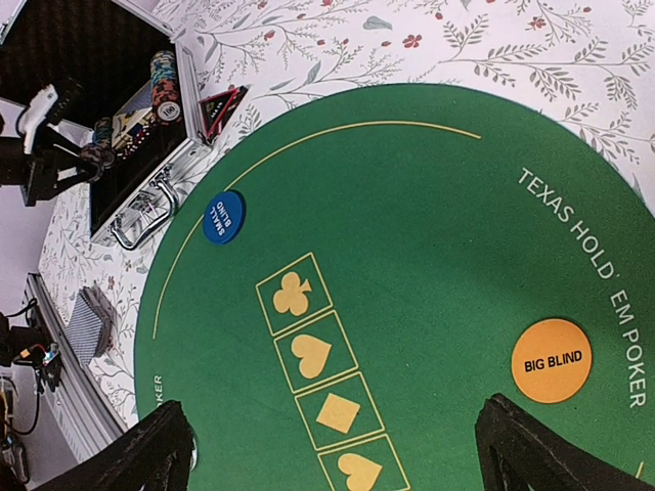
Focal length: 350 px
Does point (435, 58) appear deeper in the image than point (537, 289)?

Yes.

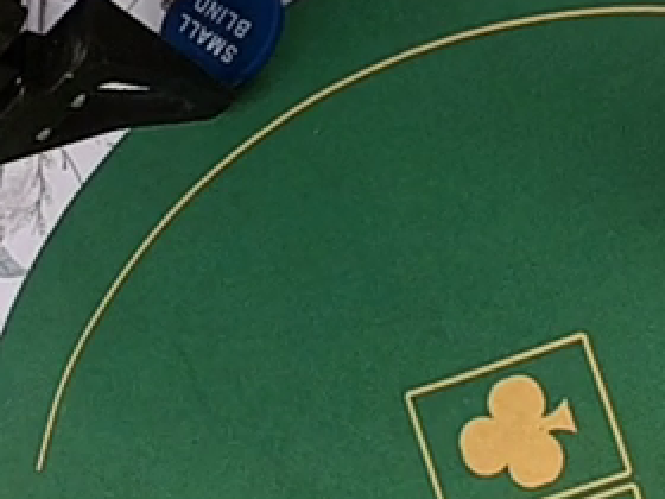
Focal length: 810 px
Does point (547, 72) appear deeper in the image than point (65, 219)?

No.

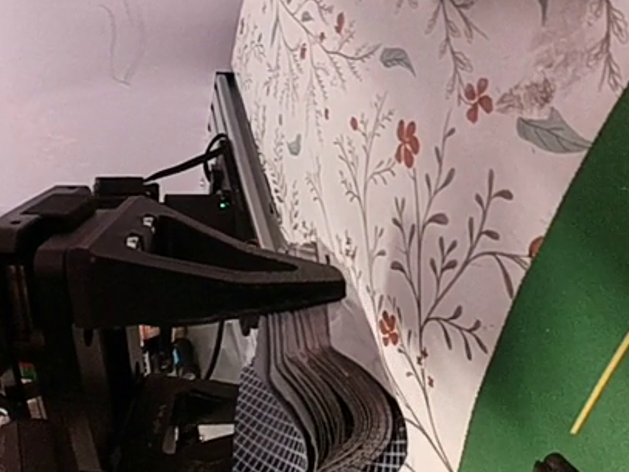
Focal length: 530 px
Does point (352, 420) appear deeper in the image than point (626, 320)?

Yes.

